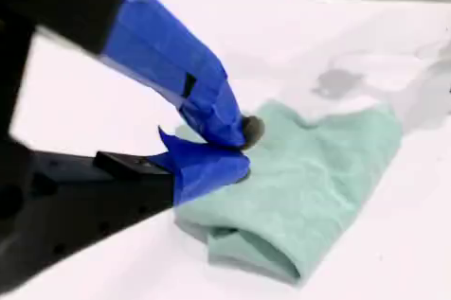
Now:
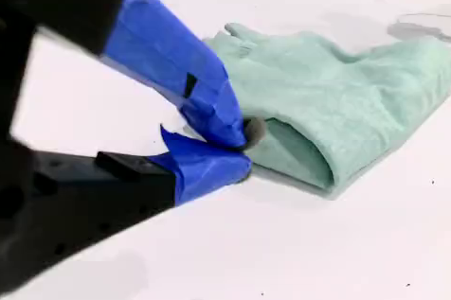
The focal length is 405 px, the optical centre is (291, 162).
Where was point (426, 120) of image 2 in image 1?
[378, 185]
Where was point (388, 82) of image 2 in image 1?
[341, 165]
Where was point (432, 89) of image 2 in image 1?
[379, 161]
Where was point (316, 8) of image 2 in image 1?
[279, 39]
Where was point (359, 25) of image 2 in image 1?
[319, 59]
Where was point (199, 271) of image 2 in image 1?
out of view
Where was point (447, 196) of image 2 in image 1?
[392, 273]
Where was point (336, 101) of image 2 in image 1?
[296, 198]
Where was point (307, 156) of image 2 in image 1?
[278, 257]
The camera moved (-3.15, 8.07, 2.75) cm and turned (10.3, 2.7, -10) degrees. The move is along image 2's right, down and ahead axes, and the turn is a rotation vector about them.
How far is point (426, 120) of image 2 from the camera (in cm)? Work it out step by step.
Same point in image 1: (378, 185)
Lens distortion: small
Without the rotation = (378, 185) rotated by (-10.3, -2.7, 10) degrees = (349, 272)
Disparity in y = 272 - 120 = 152 px
Pixels from centre = 272 - 162 = 110 px
Depth = (focal length × move down - pixels from centre × move ahead) / disparity = (405 × 8.07 - 110 × 2.75) / 152 = (3268.35 - 302.5) / 152 = 2965.85 / 152 = 19.5 cm
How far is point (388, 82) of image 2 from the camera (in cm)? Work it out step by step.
Same point in image 1: (341, 165)
Lens distortion: too large to triangulate
Estimated depth ≈ 17.9 cm
